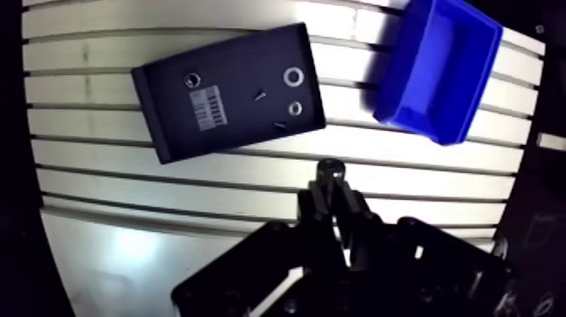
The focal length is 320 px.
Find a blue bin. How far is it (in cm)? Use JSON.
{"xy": [403, 63], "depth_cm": 32.7}
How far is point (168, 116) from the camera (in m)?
0.392
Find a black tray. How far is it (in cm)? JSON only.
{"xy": [244, 130], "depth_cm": 39.9}
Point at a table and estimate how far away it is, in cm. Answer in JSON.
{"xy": [253, 188], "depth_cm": 44.1}
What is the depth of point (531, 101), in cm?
38.4
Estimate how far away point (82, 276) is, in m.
0.493
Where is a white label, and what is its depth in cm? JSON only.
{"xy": [209, 107], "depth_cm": 38.8}
